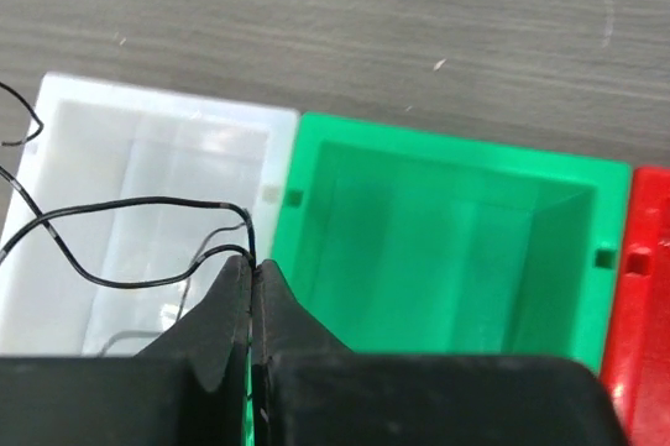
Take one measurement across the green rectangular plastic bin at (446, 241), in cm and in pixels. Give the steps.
Real size ≈ 12.0 cm
Edge pixels: (279, 222), (614, 276)
Size in pixels = √((614 - 279)² + (276 - 222)²) = 339 px
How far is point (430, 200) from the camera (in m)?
0.273
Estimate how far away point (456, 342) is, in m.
0.261
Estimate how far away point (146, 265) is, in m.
0.301
